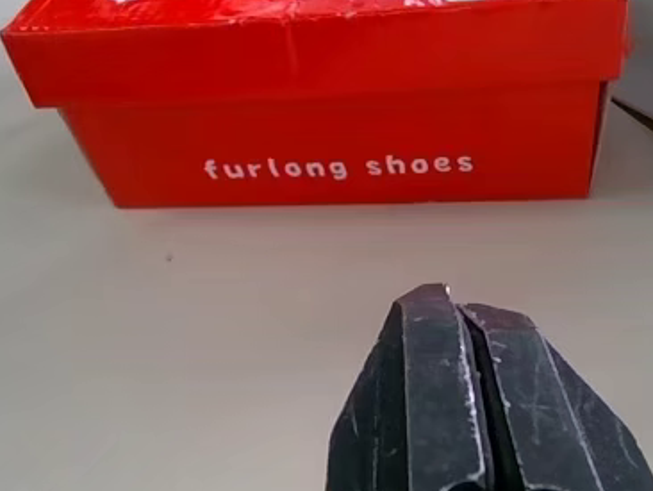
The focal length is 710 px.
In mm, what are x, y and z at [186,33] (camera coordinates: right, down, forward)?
(-44, -67, 232)

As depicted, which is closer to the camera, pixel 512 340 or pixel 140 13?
pixel 512 340

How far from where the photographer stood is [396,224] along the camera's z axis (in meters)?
0.253

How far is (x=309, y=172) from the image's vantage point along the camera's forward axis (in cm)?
26.1

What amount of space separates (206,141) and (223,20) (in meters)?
0.048

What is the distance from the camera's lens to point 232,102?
246 mm

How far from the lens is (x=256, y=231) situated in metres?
0.266

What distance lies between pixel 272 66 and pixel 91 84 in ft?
0.214

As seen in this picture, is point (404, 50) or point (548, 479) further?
point (404, 50)

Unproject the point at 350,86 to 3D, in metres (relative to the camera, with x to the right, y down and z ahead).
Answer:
(0.008, -0.051, 0.232)

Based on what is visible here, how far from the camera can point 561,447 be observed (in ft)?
0.209

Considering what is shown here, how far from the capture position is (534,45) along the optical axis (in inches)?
8.33

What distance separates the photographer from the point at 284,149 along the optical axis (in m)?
0.256

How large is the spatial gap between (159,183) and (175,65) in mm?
55

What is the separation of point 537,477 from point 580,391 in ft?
0.047

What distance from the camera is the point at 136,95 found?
251 millimetres

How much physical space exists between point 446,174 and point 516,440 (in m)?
0.192

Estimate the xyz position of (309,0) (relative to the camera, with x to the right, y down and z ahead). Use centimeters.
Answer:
(-0.5, -7.6, 22.7)

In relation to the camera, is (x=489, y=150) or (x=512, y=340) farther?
(x=489, y=150)

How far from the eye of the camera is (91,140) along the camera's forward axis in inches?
10.68

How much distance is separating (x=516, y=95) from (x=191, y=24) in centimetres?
10.5
